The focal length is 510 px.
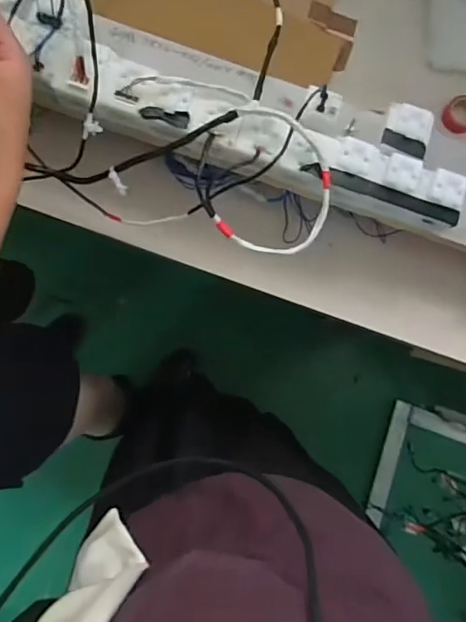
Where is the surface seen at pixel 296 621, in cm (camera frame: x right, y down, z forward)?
(3.0, 14.2, 25.4)

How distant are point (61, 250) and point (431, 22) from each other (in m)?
1.15

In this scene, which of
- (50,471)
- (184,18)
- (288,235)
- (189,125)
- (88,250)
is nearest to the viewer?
(189,125)

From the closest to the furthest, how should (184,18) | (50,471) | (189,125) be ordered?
(189,125) → (184,18) → (50,471)

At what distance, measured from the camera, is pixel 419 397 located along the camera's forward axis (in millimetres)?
1567

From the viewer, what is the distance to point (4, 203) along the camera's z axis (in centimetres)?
38.8

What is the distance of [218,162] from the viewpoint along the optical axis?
50.1cm

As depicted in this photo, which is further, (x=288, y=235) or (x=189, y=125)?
(x=288, y=235)

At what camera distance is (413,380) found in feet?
5.16

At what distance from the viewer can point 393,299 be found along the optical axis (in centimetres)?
61.7

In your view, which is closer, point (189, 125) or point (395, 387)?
point (189, 125)

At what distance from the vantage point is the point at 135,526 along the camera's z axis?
0.45 meters

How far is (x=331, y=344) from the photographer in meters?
1.54

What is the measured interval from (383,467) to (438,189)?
115.1cm

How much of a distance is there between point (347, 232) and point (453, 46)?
277 mm

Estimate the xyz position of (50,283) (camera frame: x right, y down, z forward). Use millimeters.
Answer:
(-523, -85, 1484)

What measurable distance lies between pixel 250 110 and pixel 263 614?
384 mm

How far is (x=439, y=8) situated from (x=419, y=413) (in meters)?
1.20

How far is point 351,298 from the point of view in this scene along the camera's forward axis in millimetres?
622

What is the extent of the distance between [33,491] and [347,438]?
2.889 ft

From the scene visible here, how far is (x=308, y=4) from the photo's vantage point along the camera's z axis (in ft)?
2.02

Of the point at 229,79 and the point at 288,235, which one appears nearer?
the point at 229,79

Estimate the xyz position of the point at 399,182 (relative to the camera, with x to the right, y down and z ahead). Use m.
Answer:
(0.158, -0.122, 0.471)
